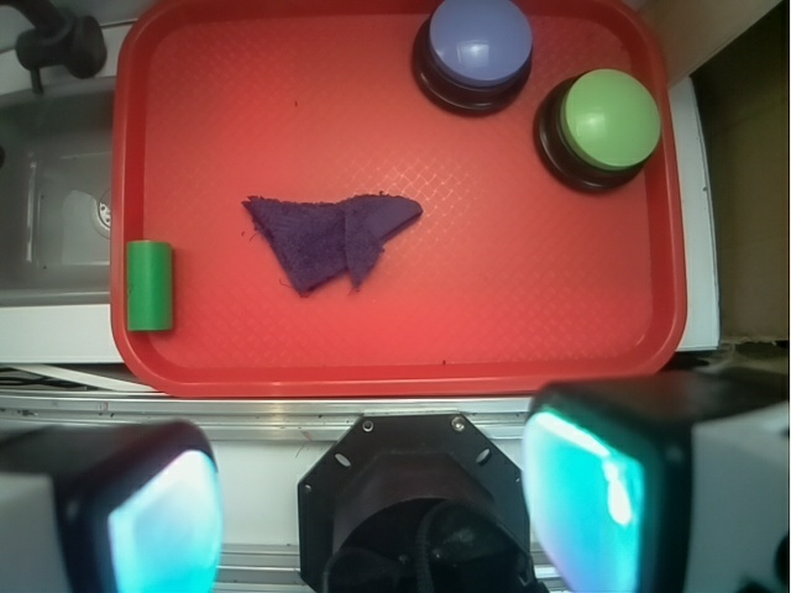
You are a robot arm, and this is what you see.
max dimension of the green cylinder: 0.06 metres.
the green cylinder - width: 0.03 metres.
the tray z-depth: 0.29 metres.
